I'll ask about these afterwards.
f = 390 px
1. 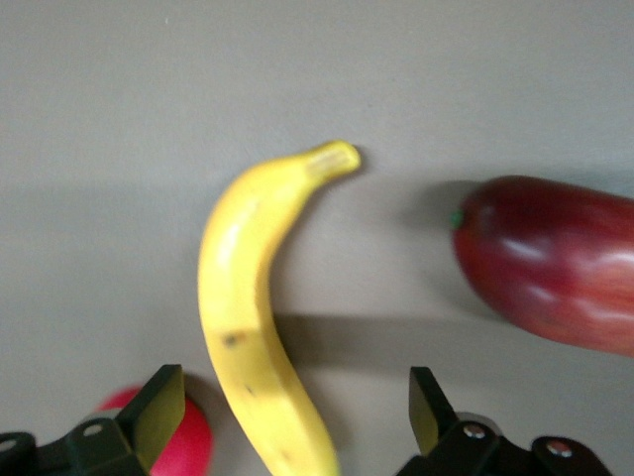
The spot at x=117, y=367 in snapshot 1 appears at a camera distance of 25 cm.
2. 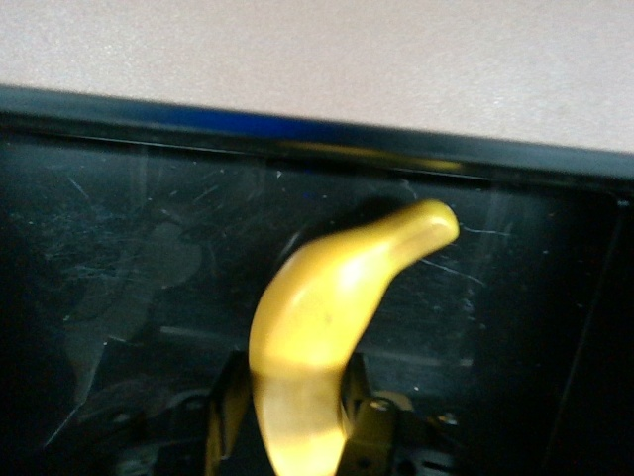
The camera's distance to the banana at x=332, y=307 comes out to 12 cm.
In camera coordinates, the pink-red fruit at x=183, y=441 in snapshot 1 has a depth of 20 cm.
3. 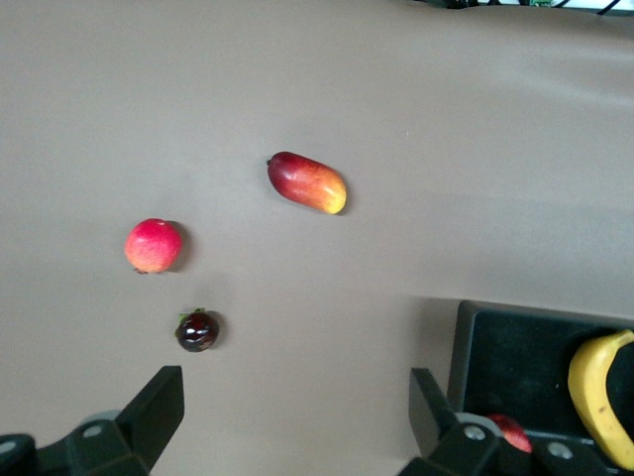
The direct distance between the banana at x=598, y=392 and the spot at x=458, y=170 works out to 35 cm.
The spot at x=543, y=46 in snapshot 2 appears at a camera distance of 14 cm.
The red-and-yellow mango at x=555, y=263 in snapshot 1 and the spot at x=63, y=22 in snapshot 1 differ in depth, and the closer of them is the red-and-yellow mango at x=555, y=263 in snapshot 1.
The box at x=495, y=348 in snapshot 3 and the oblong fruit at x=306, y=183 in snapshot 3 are 36 cm apart.
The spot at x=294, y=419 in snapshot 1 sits 20 cm from the camera.
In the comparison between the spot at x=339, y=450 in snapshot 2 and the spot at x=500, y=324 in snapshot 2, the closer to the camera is the spot at x=339, y=450 in snapshot 2.
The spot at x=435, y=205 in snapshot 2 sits 13 cm from the camera.
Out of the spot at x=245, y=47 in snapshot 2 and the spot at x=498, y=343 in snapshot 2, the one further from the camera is the spot at x=498, y=343 in snapshot 2.
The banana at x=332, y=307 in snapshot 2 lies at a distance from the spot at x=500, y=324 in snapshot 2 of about 9 cm.
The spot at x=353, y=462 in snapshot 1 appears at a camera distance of 23 cm.
